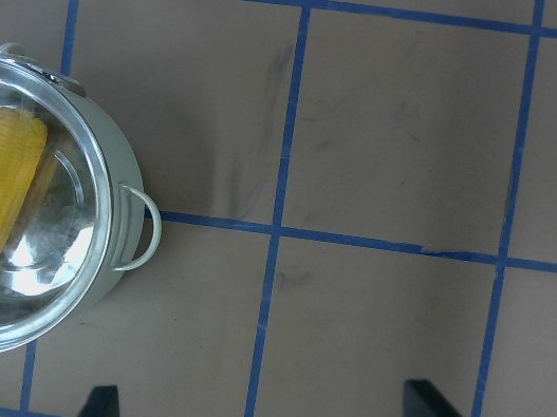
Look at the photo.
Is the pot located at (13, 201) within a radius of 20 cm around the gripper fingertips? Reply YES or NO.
NO
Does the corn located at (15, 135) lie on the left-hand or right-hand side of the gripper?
Should be left.
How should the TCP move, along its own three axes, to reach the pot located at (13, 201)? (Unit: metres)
Measured from the fingertips in the tool frame, the pot located at (13, 201) lies 0.200 m to the left, 0.044 m up and 0.285 m forward.
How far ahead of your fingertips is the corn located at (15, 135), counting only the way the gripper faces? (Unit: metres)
0.279 m in the pointing direction.
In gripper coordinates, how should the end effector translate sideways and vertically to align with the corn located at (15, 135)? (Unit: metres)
Go 0.194 m to the left and 0.102 m up.
